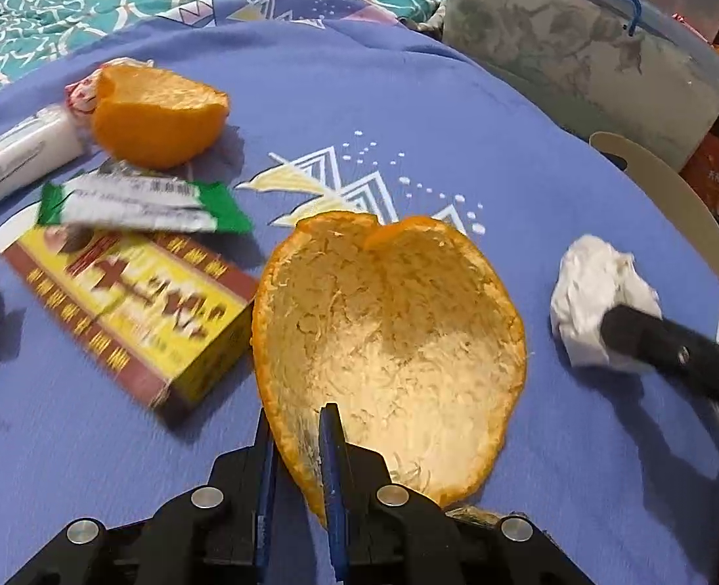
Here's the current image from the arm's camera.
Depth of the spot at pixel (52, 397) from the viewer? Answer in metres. 0.119 m.
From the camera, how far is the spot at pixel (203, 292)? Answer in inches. 5.2 in.
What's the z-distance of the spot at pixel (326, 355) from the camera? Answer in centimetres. 11.1 cm.
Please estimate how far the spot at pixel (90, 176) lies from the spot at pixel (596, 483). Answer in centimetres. 25.5 cm.
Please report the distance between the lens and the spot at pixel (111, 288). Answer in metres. 0.127 m.
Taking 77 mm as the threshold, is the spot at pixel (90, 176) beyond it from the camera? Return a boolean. True
